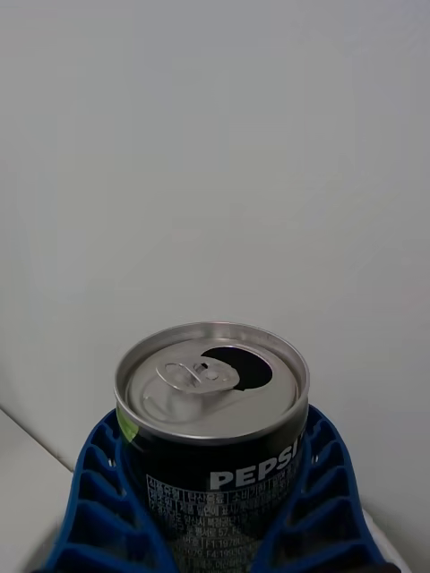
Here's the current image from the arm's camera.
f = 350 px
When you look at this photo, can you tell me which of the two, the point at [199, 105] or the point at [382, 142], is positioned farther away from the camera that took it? Of the point at [199, 105] and the point at [382, 142], the one sitting further away is the point at [199, 105].
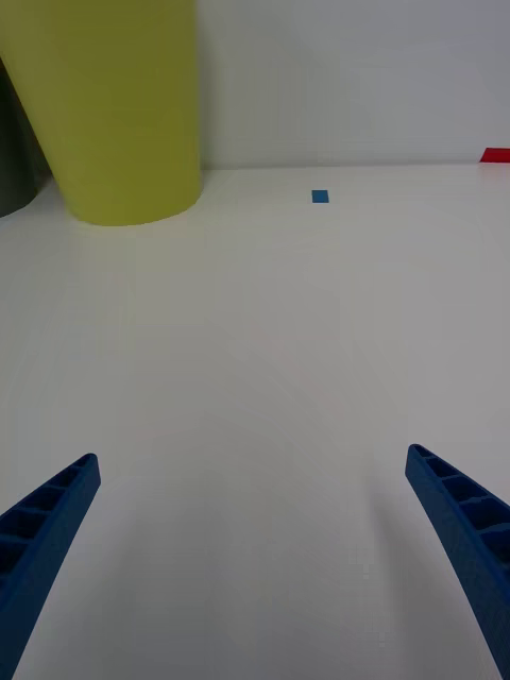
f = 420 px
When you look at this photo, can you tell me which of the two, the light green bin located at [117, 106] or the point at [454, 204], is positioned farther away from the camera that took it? Of the light green bin located at [117, 106] and the point at [454, 204], the one sitting further away is the point at [454, 204].
